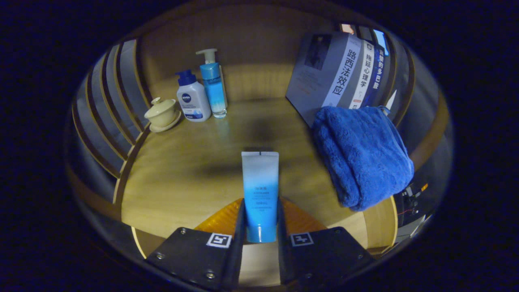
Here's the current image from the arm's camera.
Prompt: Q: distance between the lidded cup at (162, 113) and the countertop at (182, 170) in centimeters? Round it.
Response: 16 cm

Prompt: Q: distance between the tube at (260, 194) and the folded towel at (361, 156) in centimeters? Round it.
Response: 13 cm

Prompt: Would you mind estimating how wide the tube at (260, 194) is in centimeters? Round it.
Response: 3 cm

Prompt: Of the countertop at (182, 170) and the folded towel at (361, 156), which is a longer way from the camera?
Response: The countertop

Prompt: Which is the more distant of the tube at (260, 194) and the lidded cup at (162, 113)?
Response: The lidded cup

